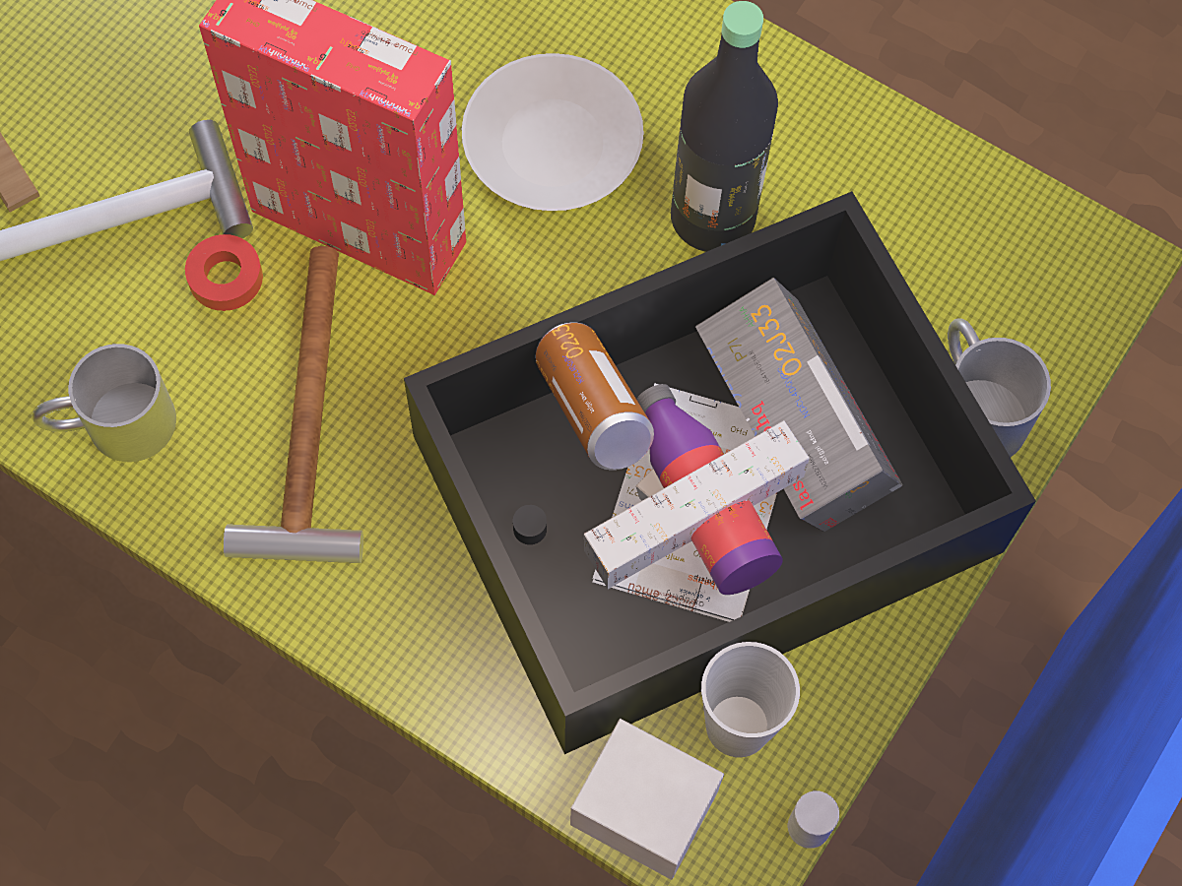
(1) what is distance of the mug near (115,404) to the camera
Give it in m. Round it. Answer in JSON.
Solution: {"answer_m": 1.7}
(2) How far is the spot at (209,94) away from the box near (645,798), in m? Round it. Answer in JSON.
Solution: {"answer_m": 0.8}
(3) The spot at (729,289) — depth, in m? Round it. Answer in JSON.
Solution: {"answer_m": 1.7}
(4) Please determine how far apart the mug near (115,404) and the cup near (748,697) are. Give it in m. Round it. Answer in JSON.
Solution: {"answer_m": 0.6}
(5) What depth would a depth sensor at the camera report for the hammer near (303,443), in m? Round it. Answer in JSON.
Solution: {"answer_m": 1.6}
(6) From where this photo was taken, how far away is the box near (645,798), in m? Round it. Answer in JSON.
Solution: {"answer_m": 1.5}
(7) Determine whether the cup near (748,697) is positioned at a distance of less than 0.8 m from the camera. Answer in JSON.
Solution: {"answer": false}
